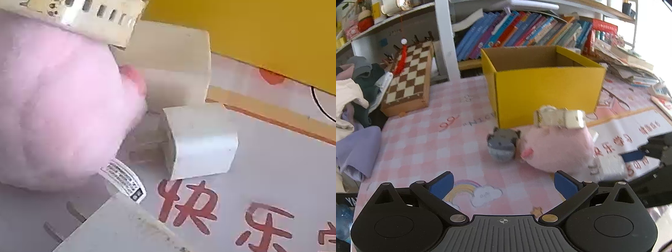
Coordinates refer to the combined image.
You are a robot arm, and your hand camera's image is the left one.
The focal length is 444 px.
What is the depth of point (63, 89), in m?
0.143
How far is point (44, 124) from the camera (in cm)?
14.4
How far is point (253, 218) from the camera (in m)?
0.191
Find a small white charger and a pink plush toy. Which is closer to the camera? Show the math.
Small white charger: at (200, 144), depth: about 18.2 cm
Pink plush toy: at (29, 108), depth: about 14.0 cm
Comparison: 14.0 < 18.2
Closer: pink plush toy
